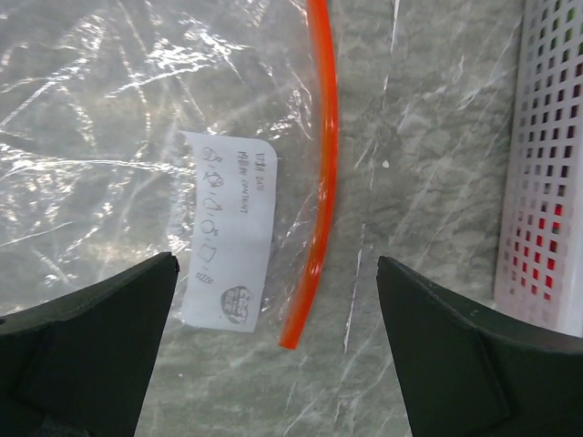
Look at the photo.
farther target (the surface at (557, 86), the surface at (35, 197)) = the surface at (35, 197)
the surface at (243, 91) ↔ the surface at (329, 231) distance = 110 mm
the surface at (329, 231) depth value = 241 mm
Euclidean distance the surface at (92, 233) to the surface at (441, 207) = 252 mm
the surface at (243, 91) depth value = 238 mm
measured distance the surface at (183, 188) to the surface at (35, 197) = 96 mm
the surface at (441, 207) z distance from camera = 269 mm
